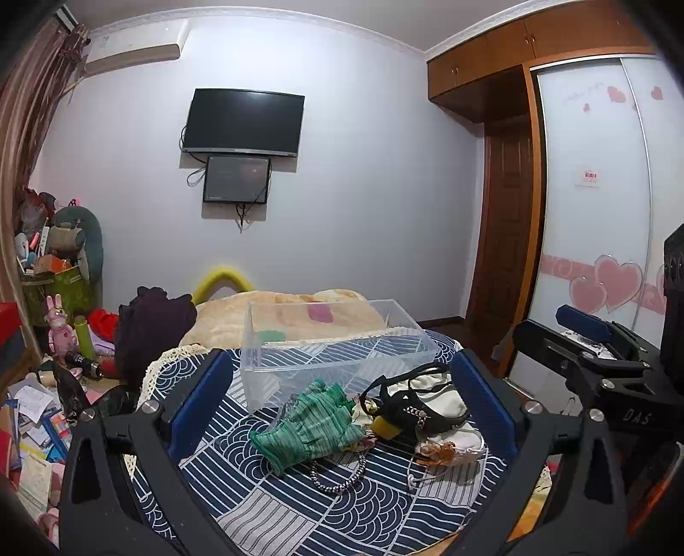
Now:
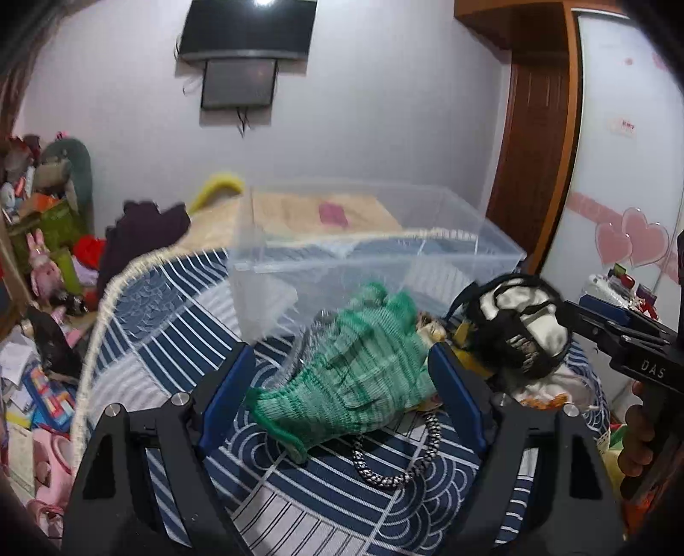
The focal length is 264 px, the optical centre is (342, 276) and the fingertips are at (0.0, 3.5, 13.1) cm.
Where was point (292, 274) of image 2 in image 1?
[276, 373]
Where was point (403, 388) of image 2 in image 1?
[335, 434]
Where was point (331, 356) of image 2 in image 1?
[293, 415]
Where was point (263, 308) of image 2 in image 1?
[260, 392]
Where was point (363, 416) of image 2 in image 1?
[312, 447]
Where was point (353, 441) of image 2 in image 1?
[311, 466]
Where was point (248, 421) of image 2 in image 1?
[251, 453]
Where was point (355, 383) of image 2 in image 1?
[306, 430]
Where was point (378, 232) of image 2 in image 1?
[347, 333]
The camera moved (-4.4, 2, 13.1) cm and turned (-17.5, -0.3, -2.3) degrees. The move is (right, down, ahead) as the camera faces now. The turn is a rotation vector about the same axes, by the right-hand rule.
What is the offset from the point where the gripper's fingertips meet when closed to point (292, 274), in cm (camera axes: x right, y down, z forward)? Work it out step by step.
In image 1: (276, 373)
Lens distortion: too large to triangulate
Depth by eye ≈ 15.5 cm
Right of the camera = (x − centre x) × depth / focal length = (292 − 342) × 15.5 / 264 = -2.9 cm
Down from the camera = (y − centre y) × depth / focal length = (274 − 276) × 15.5 / 264 = -0.1 cm
From the fingertips = (right, down, depth) − fingertips = (-2.9, -0.1, 15.5) − (0.0, 3.5, 13.1) = (-2.9, -3.6, 2.4) cm
Between the fingers? no
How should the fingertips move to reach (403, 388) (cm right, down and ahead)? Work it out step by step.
In image 1: (335, 434)
Lens distortion: too large to triangulate
Depth by eye ≈ 13.2 cm
Right of the camera ≈ 3.4 cm
Down from the camera ≈ 6.1 cm
From the fingertips = (right, down, depth) − fingertips = (3.4, 6.1, 13.2) − (0.0, 3.5, 13.1) = (3.4, 2.6, 0.1) cm
Between the fingers? no
